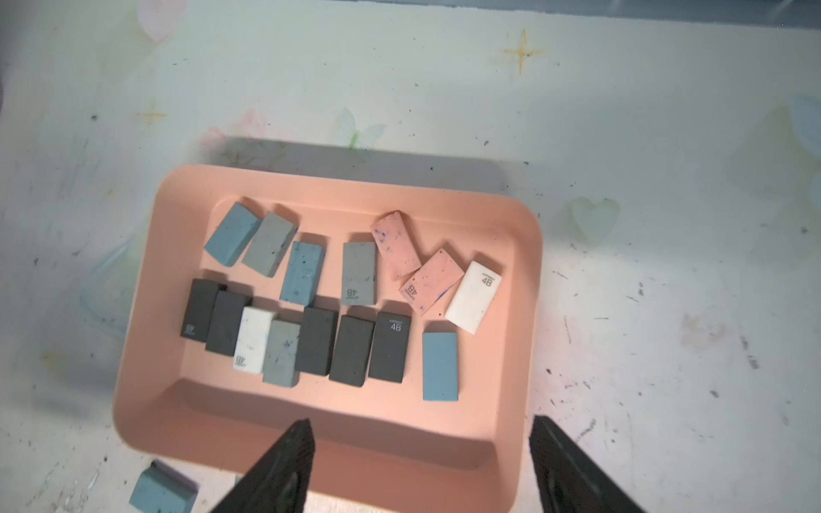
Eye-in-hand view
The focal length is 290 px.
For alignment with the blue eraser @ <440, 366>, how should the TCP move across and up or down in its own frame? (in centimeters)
right: 1.8 cm / down: 6.5 cm
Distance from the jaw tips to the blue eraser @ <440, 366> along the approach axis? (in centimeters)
roughly 9.2 cm
